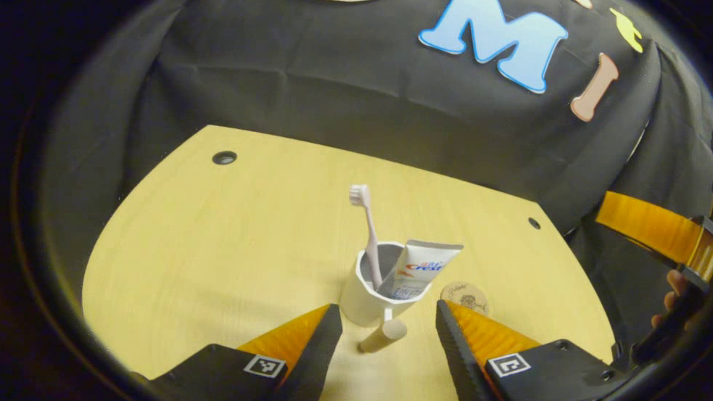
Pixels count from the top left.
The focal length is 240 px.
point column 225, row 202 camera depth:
14.6 in
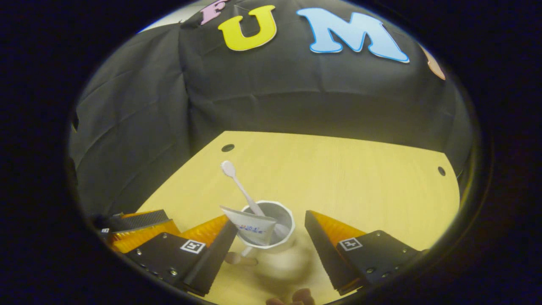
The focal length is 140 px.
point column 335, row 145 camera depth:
16.9 in
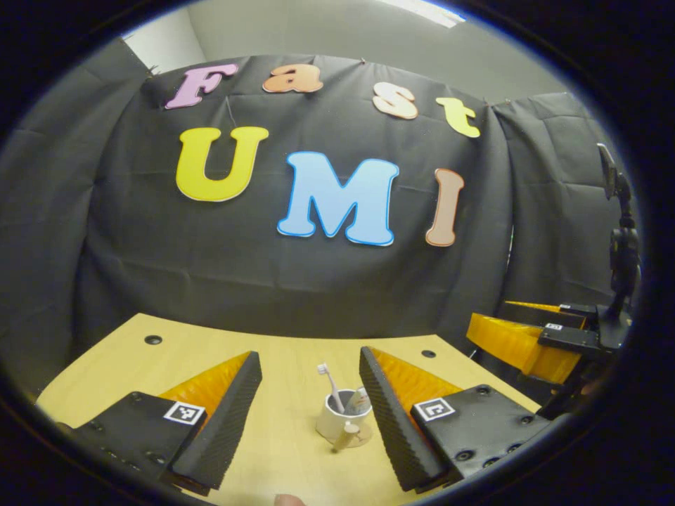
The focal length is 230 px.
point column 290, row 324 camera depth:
29.6 in
